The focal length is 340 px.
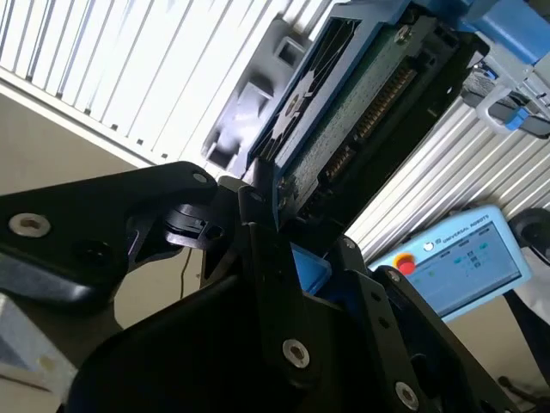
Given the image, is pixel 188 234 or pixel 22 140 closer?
pixel 188 234

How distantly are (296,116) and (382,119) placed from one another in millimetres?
64

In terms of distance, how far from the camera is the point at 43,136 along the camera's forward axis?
1360 millimetres

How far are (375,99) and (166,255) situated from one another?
8.3cm

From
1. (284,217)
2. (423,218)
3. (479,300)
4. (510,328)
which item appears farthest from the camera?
(510,328)

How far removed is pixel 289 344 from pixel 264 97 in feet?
1.414

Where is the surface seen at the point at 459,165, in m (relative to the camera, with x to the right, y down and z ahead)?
(0.290, -0.061, 0.528)

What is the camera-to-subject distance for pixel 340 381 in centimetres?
7.4

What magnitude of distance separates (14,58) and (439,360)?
1.943 feet

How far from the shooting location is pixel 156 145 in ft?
1.729

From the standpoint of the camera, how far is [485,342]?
2.013m

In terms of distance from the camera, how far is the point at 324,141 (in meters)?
0.130

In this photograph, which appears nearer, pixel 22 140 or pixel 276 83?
pixel 276 83

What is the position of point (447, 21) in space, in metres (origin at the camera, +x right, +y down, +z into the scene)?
(0.052, -0.055, 0.101)

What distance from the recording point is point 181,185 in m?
0.103

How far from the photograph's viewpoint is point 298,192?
13.1 cm

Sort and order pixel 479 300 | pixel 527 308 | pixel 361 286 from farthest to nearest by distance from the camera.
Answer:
pixel 527 308 → pixel 479 300 → pixel 361 286

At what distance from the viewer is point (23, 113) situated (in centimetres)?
131.2

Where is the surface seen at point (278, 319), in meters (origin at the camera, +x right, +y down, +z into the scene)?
(0.001, 0.024, 0.072)

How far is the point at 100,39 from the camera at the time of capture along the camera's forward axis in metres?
0.448

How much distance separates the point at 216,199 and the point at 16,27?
1.666 feet

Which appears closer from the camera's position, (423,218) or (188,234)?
(188,234)

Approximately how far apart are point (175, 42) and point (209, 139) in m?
0.137
